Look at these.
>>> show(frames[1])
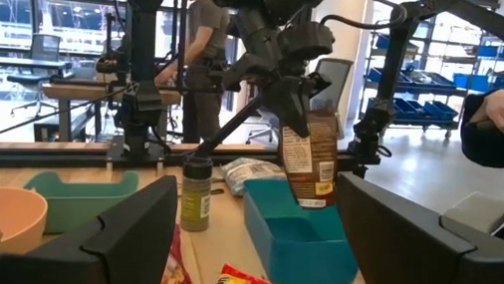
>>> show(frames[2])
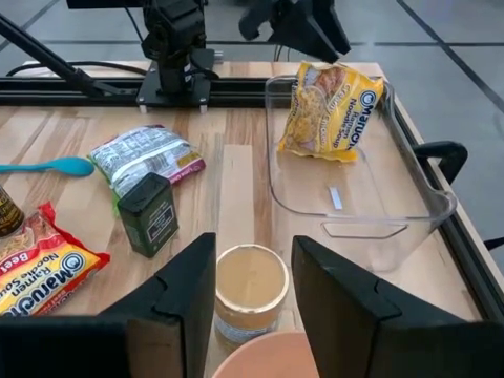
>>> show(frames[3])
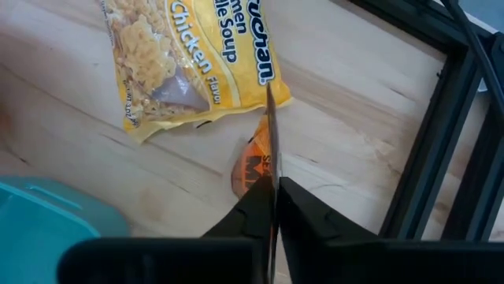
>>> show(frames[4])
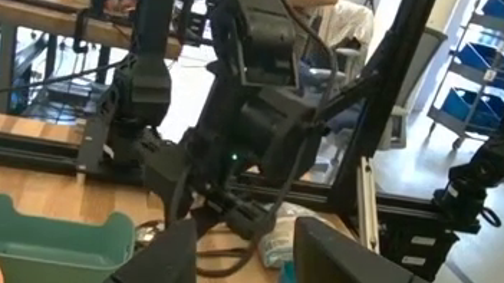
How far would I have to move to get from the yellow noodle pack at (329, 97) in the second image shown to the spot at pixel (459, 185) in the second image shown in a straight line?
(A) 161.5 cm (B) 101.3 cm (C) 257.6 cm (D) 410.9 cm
(A)
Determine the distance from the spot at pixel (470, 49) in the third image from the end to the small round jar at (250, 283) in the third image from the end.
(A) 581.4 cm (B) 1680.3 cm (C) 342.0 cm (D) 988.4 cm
(C)
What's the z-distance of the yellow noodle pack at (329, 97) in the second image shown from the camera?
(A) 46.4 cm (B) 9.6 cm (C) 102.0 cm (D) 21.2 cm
(A)
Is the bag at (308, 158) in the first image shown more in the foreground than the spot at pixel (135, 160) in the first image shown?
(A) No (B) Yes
(B)
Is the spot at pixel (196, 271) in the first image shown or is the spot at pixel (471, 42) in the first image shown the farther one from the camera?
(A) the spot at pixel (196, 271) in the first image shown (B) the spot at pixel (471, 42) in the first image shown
(B)
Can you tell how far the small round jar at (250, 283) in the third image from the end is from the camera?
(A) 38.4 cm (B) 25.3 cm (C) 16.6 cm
(B)
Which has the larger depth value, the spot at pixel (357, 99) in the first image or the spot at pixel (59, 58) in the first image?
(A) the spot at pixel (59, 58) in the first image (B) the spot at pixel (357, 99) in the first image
(B)
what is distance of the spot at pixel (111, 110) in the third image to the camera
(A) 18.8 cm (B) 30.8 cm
(A)
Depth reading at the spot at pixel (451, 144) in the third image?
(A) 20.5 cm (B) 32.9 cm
(A)
